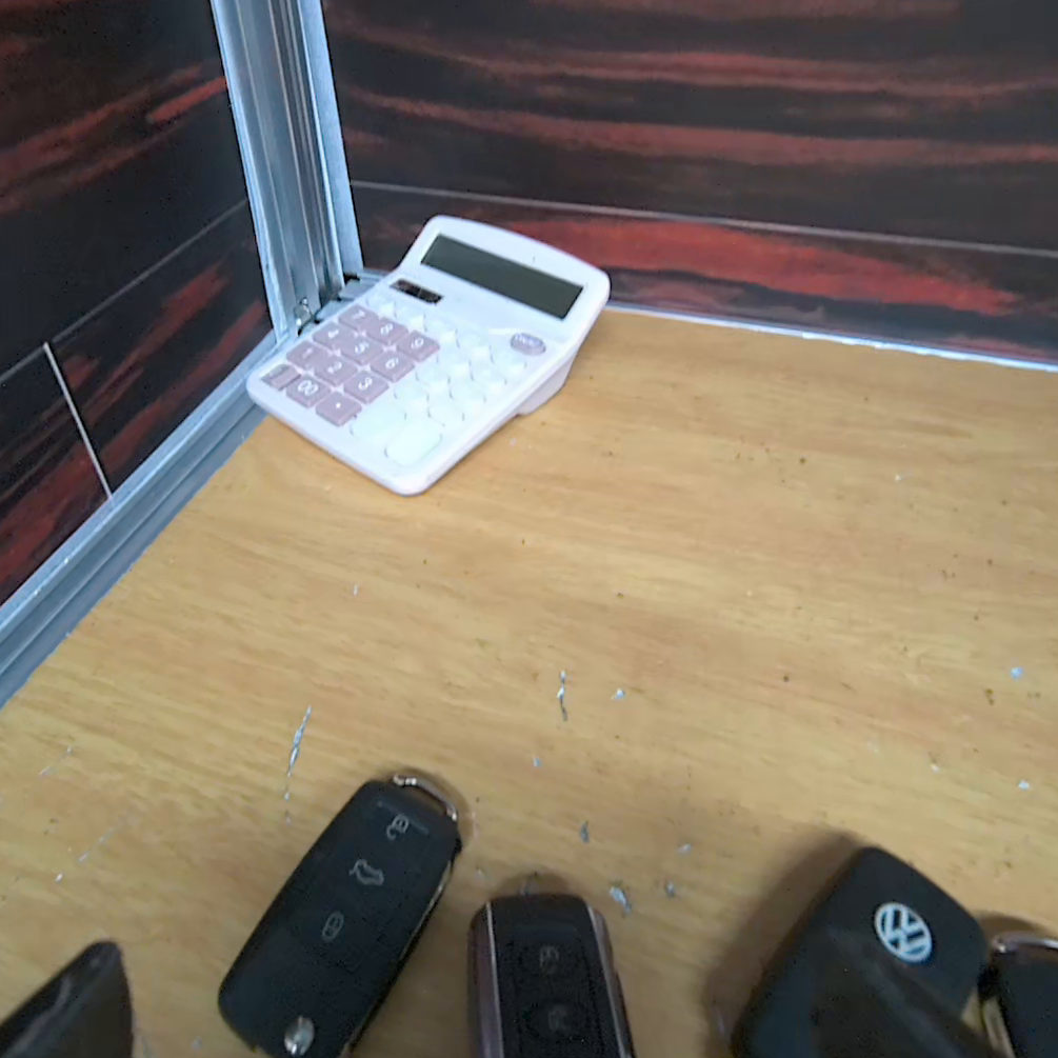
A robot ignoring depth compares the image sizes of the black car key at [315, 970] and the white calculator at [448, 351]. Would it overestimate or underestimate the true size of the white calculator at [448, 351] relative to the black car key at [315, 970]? underestimate
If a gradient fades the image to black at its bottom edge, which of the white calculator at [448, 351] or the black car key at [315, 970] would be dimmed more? the black car key
